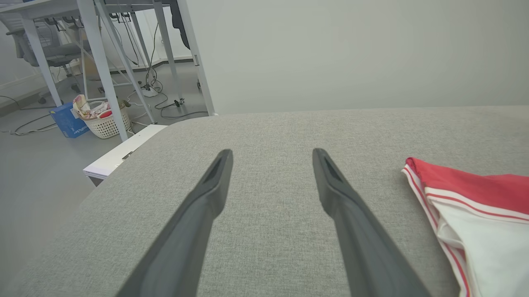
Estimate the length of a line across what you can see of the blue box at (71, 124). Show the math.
Physical size ≈ 21.7 cm
Edge pixels: (60, 106), (78, 135)
Apparent size = √((78 − 60)² + (135 − 106)²) = 34 px
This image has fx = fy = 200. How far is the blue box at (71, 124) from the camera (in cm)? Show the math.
Distance = focal length × physical size ÷ apparent size = 200 × 21.7 ÷ 34 = 127.6 cm
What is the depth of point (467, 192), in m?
0.203
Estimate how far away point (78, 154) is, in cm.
119.5
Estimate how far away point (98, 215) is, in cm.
26.4
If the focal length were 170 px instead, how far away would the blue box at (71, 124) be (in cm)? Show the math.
Distance = focal length × physical size ÷ apparent size = 170 × 21.7 ÷ 34 = 108.5 cm
